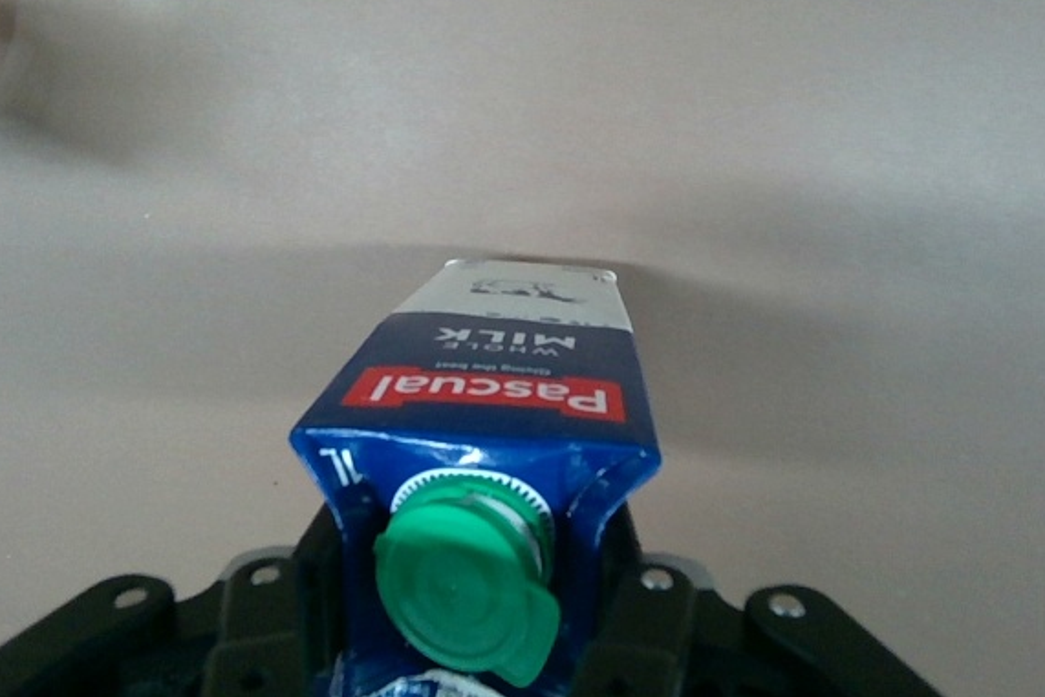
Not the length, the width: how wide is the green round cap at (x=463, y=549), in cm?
I'd say 3.2 centimeters.

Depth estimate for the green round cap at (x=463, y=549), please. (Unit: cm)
I'd say 12.4 centimeters.

